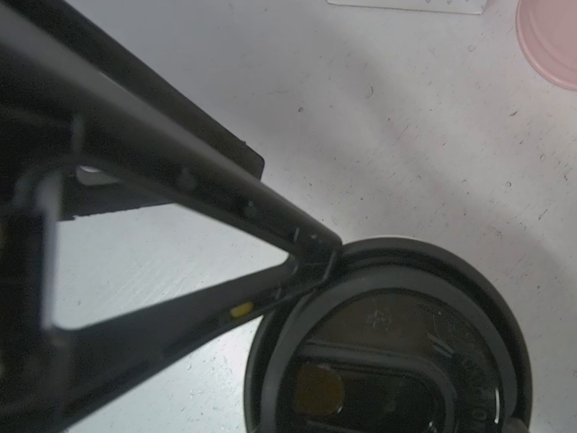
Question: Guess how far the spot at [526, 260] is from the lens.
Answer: 18.4 centimetres

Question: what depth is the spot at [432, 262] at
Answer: 9.5 centimetres

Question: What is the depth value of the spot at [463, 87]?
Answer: 21.8 centimetres

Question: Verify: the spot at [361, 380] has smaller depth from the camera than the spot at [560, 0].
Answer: Yep

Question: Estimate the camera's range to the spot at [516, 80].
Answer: 20.9 centimetres

